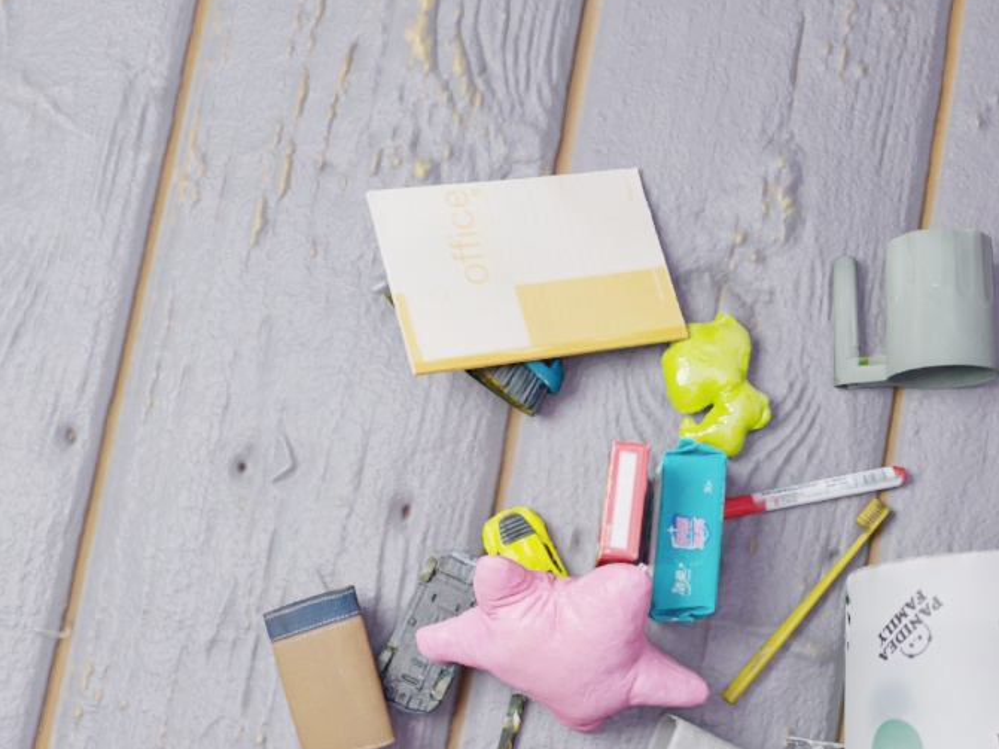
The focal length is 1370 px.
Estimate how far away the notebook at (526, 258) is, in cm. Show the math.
Opposite edges: (388, 285), (663, 248)
Real span parallel to the image plane ≈ 19.9 cm
Span in pixels = √((663 - 388)² + (285 - 248)²) = 277 px
Distance = focal length × real span / span in pixels = 1370 × 19.9 / 277 = 98.4 cm
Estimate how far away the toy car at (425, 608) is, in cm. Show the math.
Opposite edges: (471, 557), (397, 708)
Real span parallel to the image plane ≈ 12.1 cm
Span in pixels = √((471 - 397)² + (708 - 557)²) = 168 px
Distance = focal length × real span / span in pixels = 1370 × 12.1 / 168 = 98.7 cm
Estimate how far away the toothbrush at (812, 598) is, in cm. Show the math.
Opposite edges: (885, 502), (725, 701)
Real span parallel to the image plane ≈ 19.0 cm
Span in pixels = √((885 - 725)² + (701 - 502)²) = 255 px
Distance = focal length × real span / span in pixels = 1370 × 19.0 / 255 = 102.1 cm
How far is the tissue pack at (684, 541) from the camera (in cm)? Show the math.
Opposite edges: (694, 440), (682, 623)
Real span parallel to the image plane ≈ 13.1 cm
Span in pixels = √((694 - 682)² + (623 - 440)²) = 183 px
Distance = focal length × real span / span in pixels = 1370 × 13.1 / 183 = 98.1 cm
